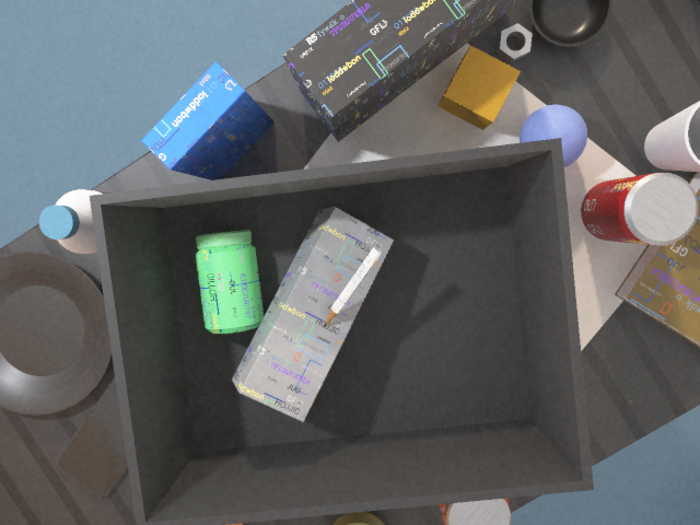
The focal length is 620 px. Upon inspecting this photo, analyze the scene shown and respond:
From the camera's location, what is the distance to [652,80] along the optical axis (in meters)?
0.680

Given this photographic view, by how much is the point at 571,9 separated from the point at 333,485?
550mm

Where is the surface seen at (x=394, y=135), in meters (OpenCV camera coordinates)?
(0.049, -0.141, 0.687)

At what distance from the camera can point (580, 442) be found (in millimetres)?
534

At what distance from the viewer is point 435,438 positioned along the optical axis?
2.215ft

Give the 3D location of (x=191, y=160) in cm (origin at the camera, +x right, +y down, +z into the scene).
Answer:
(-14.2, -9.2, 55.5)

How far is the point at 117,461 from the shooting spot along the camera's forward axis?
715 millimetres

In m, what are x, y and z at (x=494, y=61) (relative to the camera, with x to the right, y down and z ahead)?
(0.144, -0.200, 0.624)

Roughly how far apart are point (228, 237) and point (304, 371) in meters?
0.157

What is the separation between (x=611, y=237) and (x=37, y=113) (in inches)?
50.17

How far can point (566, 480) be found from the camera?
21.28 inches

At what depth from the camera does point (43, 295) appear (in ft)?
2.320

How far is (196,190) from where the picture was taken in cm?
52.6

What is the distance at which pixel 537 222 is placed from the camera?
1.915 feet

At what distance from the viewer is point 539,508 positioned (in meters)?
1.436

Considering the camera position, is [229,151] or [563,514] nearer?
[229,151]

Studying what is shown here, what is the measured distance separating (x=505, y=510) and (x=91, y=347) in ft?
1.568

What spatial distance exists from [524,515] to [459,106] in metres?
1.130

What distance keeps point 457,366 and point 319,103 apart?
34.0cm
